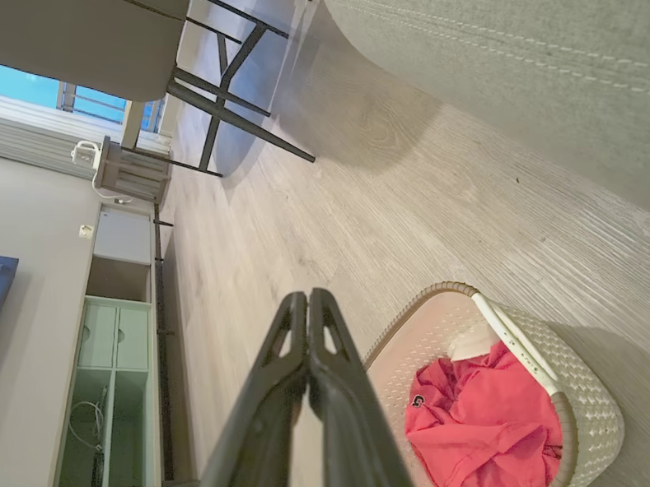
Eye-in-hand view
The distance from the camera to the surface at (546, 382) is 34 cm.
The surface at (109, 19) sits 77 cm from the camera.
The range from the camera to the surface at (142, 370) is 174 cm.
